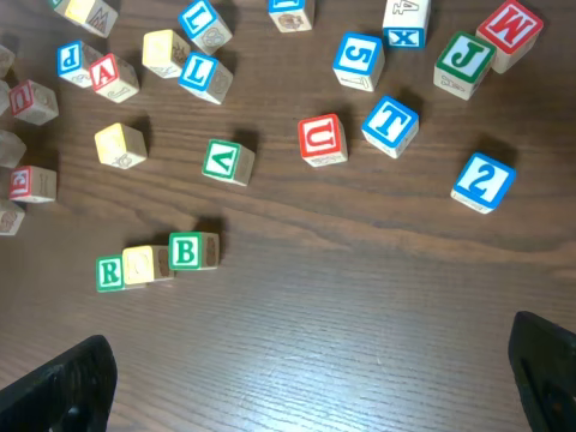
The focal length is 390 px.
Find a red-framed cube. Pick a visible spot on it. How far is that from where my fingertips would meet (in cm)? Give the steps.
Where the fingertips would meet: pixel (297, 357), depth ~ 9.5 cm
Red-framed cube: pixel (319, 130), depth ~ 29.0 cm
Ahead = object depth - fingertip depth = 29.0 - 9.5 = 19.5 cm
Right of the fingertips ~ 1.6 cm
Down from the fingertips ~ -9.7 cm
Distance = sqrt(ahead**2 + right**2 + down**2) = sqrt(19.5**2 + 1.6**2 + (-9.7)**2) = 21.8 cm
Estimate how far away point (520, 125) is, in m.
0.278
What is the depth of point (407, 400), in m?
0.282
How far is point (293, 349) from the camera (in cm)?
31.1
